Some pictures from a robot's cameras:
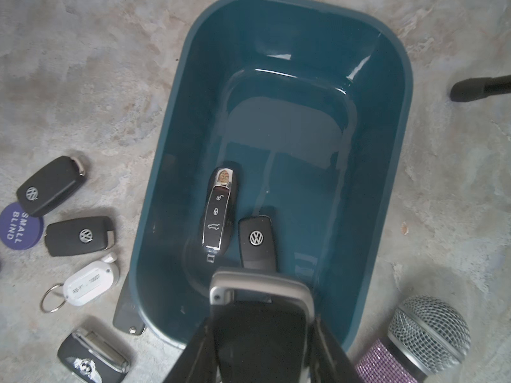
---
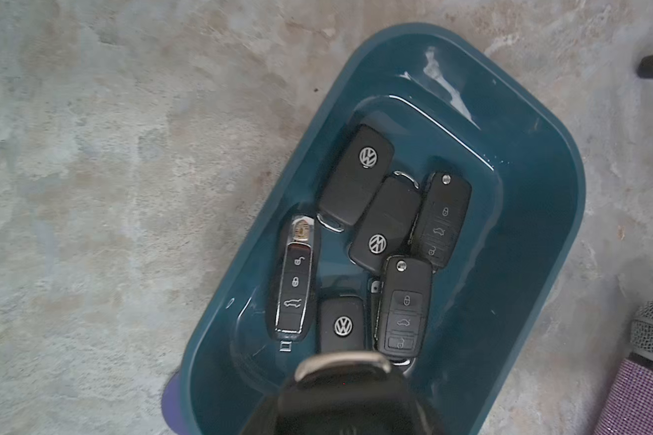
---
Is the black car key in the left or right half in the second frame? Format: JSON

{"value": "right"}

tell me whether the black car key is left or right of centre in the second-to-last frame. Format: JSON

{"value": "left"}

